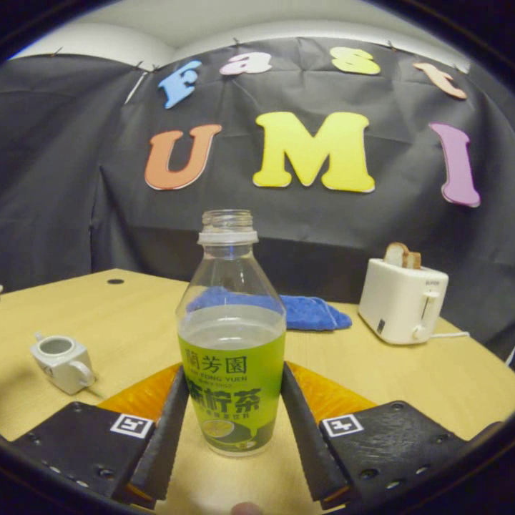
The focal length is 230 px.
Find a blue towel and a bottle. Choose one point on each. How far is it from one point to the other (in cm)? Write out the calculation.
Blue towel: pixel (313, 315), depth: about 47.2 cm
Bottle: pixel (231, 313), depth: about 10.3 cm
Offset in the image plane: about 19.7 cm
Depth offset = 47.2 - 10.3 = 36.9 cm
Straight-line distance = sqrt(offset in the image plane^2 + depth offset^2) = sqrt(19.7^2 + 36.9^2) = 41.8 cm
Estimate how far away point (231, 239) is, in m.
0.11
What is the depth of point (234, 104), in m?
0.69
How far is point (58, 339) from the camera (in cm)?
20.0
